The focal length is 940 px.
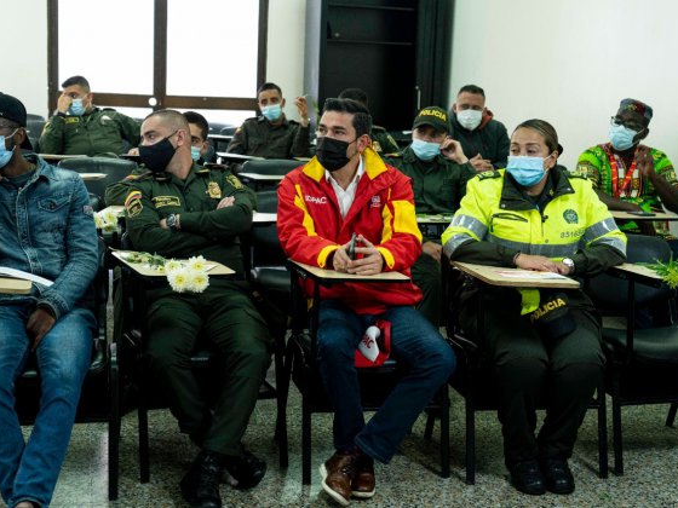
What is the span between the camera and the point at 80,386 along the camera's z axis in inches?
112

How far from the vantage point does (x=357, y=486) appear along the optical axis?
10.3 ft

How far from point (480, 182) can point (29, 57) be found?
709cm

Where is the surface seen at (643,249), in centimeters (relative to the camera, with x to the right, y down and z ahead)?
(127, -2, 392)

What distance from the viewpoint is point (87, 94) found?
731cm

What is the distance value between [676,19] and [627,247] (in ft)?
7.80

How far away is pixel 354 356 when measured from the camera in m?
3.15

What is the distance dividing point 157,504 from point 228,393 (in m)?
0.42

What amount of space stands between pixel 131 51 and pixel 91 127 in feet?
9.47

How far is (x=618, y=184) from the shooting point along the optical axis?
529cm

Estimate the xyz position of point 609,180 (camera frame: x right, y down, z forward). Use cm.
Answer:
(152, -41, 529)

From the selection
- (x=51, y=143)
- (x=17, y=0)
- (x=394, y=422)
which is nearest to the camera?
(x=394, y=422)

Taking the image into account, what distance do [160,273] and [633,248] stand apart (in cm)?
203

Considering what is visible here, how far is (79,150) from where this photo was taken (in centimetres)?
705

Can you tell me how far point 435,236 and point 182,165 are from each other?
1435 mm

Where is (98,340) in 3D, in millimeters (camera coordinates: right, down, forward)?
(-790, 284, 3080)

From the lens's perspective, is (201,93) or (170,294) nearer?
(170,294)

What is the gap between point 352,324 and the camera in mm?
3295

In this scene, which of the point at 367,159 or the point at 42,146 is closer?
the point at 367,159

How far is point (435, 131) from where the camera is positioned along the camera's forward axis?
473 centimetres

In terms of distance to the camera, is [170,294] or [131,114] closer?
[170,294]

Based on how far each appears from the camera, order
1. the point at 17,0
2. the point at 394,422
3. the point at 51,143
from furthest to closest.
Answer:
1. the point at 17,0
2. the point at 51,143
3. the point at 394,422

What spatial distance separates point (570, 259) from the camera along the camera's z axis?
3.50 meters
